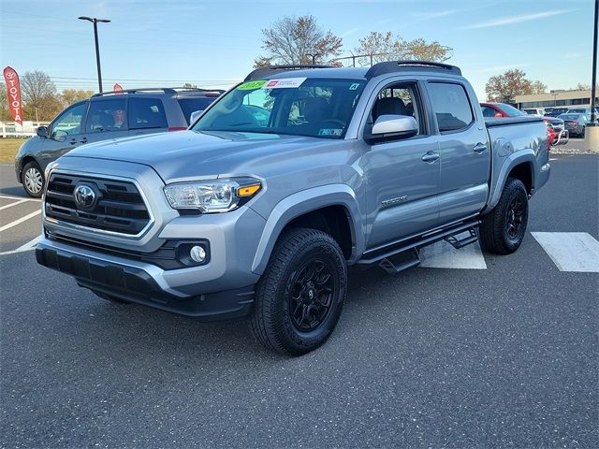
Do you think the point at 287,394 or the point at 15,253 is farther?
the point at 15,253

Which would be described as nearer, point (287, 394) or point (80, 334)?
point (287, 394)

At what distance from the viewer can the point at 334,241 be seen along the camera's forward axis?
3764 millimetres

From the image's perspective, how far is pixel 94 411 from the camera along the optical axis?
9.86ft

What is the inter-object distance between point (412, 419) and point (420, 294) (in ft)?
6.98

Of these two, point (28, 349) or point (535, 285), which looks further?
point (535, 285)

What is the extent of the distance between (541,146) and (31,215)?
773cm

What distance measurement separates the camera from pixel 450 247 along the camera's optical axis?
6.62 meters

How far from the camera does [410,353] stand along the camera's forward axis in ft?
12.0

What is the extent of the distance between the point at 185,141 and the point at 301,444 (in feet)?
7.14

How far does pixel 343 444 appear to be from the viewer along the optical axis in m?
2.68

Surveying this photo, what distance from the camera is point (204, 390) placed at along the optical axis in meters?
3.22

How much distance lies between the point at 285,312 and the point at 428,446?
3.90 ft

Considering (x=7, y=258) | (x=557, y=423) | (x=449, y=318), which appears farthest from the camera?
(x=7, y=258)

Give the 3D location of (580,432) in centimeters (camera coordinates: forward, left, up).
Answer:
(274, -141, -105)

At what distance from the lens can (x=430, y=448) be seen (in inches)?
104

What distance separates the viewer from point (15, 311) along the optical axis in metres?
4.52

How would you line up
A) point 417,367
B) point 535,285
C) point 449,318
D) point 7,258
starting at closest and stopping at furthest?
point 417,367
point 449,318
point 535,285
point 7,258

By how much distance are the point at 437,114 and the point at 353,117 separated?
1.24 metres

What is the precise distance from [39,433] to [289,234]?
1.78m

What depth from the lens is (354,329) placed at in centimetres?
411

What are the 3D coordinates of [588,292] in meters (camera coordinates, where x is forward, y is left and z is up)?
(4.80, -2.54, -0.60)

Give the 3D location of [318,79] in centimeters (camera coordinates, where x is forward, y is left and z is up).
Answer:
(457, -16, 122)
